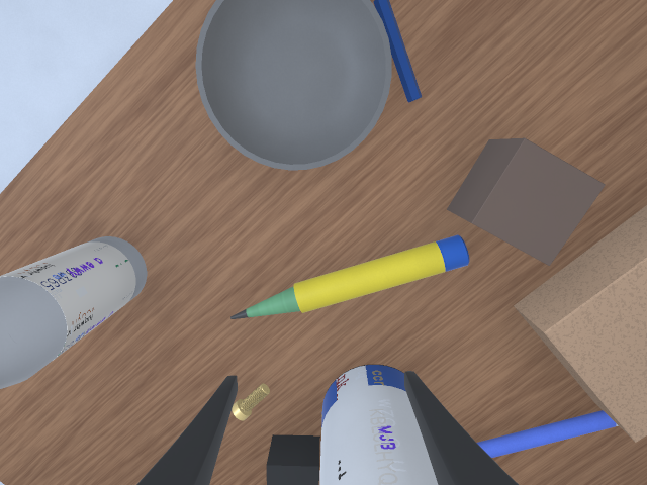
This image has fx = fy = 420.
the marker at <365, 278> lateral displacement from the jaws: Right 0.03 m
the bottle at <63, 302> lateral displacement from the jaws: Left 0.11 m
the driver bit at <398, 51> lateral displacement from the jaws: Right 0.04 m
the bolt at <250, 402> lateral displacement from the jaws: Left 0.04 m
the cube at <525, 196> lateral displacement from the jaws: Right 0.10 m
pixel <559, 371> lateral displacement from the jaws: Right 0.15 m
